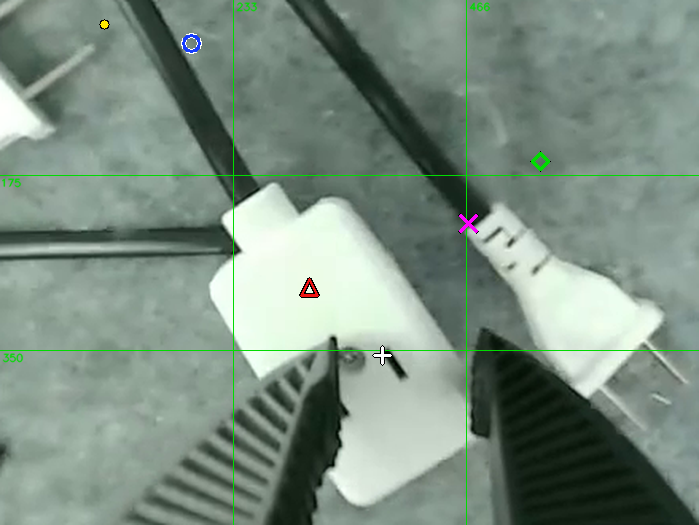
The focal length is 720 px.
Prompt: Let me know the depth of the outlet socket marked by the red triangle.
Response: 12.4 cm

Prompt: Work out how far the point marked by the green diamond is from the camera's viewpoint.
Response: 14.1 cm

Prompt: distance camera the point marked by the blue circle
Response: 13.1 cm

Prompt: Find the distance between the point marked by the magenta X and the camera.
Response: 13.7 cm

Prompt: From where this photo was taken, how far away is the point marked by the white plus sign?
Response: 12.3 cm

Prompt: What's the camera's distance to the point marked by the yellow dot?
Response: 12.9 cm

